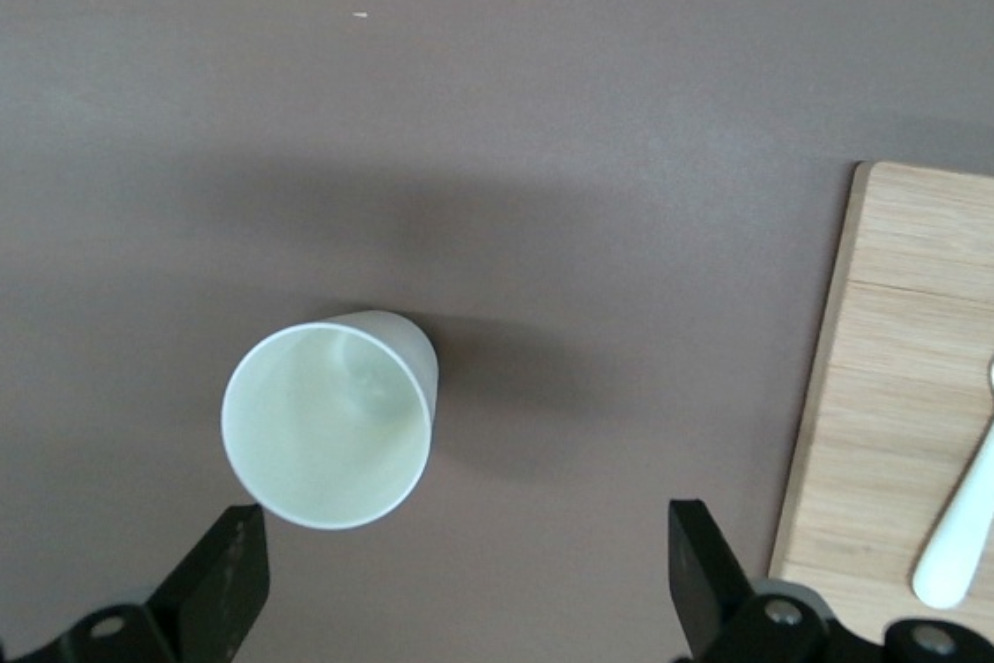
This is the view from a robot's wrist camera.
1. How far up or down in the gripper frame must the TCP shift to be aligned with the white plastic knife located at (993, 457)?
1.5 inches down.
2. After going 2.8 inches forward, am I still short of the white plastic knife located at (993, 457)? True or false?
True.
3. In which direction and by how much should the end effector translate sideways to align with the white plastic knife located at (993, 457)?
8.6 inches to the right.
